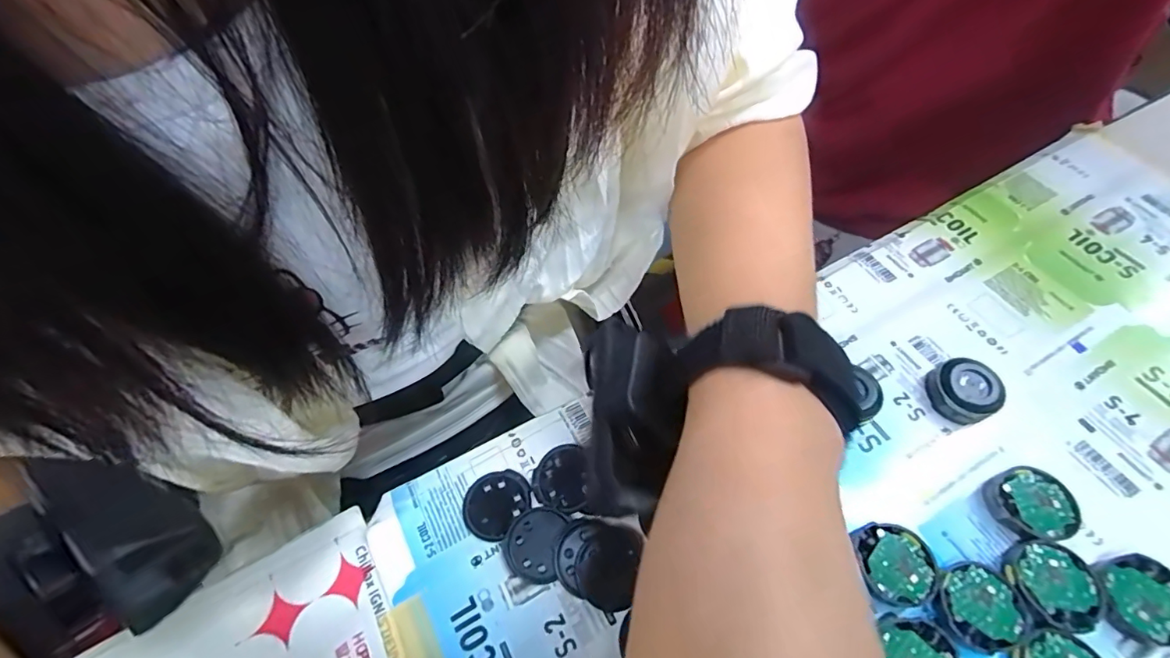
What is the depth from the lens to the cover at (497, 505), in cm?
22.4
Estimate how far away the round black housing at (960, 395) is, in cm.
23.9
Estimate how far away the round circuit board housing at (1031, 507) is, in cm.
21.3
